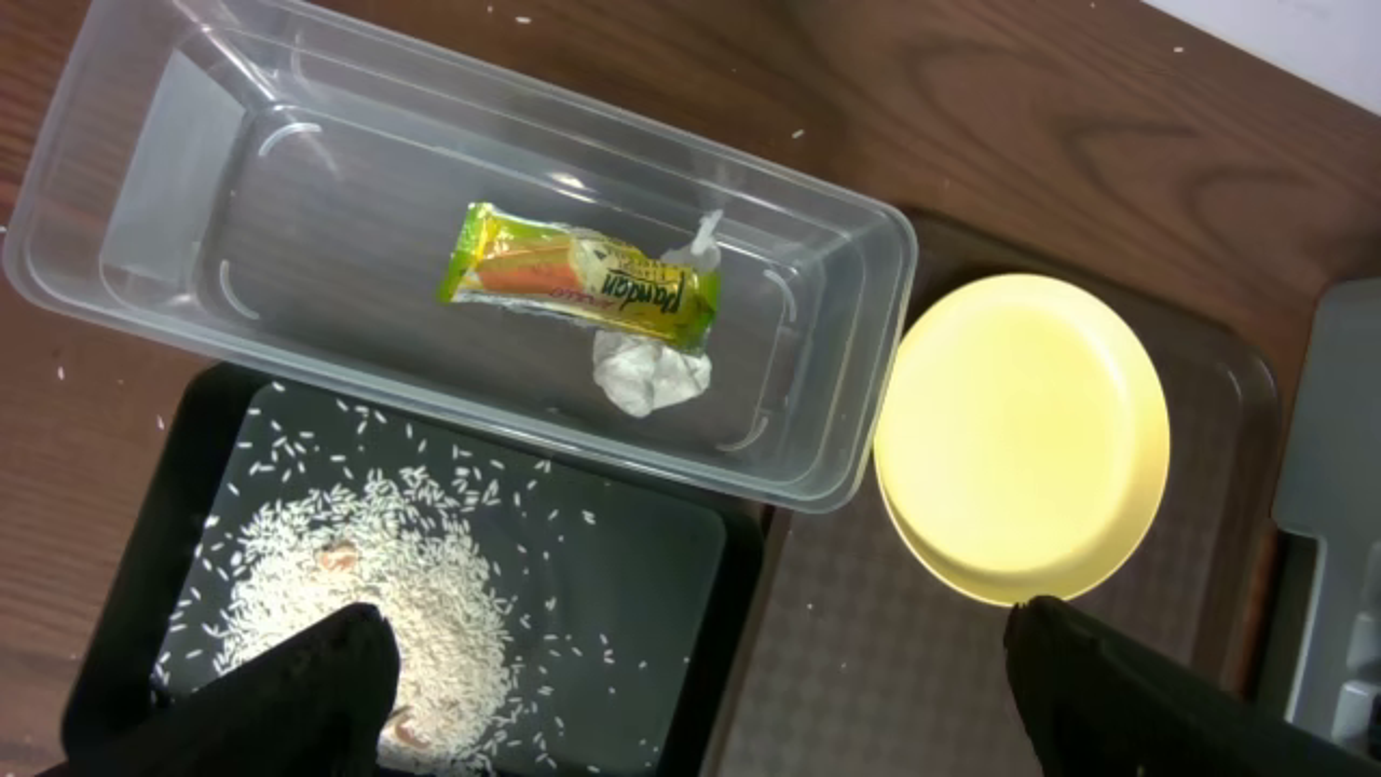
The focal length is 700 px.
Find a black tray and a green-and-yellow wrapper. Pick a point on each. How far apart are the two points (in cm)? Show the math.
Black tray: at (650, 575), depth ~ 37.2 cm
Green-and-yellow wrapper: at (529, 266), depth ~ 33.7 cm
Gap in the image plane ~ 16.7 cm
Depth gap = 37.2 - 33.7 = 3.5 cm
Distance = sqrt(gap in the image plane**2 + depth gap**2) = sqrt(16.7**2 + 3.5**2) = 17.1 cm
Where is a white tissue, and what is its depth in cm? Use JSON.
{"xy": [650, 376], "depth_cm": 34.4}
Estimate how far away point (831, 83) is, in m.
0.405
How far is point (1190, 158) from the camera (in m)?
0.446
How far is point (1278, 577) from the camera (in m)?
0.434
